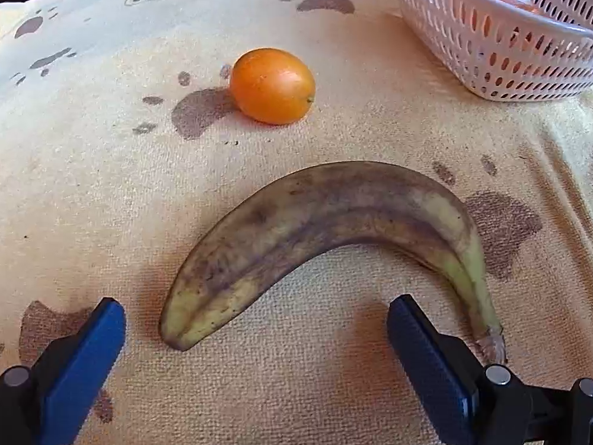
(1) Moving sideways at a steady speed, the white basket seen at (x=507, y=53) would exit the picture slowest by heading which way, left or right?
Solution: Left
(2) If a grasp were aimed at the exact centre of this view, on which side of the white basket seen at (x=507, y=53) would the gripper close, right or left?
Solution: Left
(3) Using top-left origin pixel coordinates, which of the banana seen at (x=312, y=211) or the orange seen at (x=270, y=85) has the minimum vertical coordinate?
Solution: The orange
